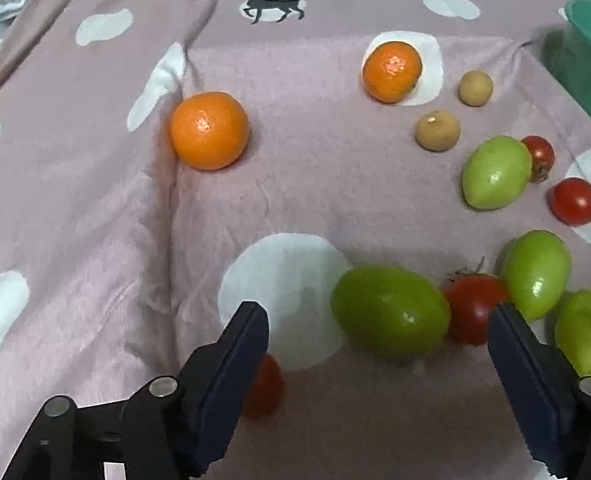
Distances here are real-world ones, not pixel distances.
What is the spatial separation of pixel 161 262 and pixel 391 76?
18.2 centimetres

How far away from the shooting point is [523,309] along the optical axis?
0.498 feet

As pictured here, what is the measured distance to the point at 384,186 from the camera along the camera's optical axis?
220 mm

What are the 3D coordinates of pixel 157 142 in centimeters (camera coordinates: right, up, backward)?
(-7.8, 5.1, -20.5)

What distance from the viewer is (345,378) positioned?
16.2 centimetres

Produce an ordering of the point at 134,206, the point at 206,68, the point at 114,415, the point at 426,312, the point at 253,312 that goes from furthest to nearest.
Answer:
the point at 206,68 > the point at 134,206 > the point at 426,312 > the point at 253,312 > the point at 114,415

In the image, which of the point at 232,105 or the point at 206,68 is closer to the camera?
the point at 232,105

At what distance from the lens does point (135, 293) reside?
0.153 meters

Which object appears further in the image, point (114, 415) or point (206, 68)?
point (206, 68)

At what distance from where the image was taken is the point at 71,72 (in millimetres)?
301

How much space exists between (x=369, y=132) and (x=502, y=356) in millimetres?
186

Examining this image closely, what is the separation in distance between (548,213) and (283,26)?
0.272 m

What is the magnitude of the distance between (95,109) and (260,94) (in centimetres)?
13.4

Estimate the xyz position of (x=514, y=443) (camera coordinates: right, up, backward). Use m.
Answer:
(0.086, -0.089, -0.132)

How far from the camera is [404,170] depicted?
22.7cm

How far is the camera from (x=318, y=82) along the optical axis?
0.267 m

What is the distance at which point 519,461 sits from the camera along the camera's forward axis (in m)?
0.126

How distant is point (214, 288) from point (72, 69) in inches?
10.70

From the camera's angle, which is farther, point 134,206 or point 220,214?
point 220,214

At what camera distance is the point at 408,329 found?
14.2 cm

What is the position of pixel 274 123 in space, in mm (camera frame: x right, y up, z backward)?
(-15, 75, -253)

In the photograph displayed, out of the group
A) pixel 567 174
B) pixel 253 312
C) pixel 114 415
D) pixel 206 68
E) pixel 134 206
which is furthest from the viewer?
pixel 206 68

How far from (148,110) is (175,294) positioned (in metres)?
0.122
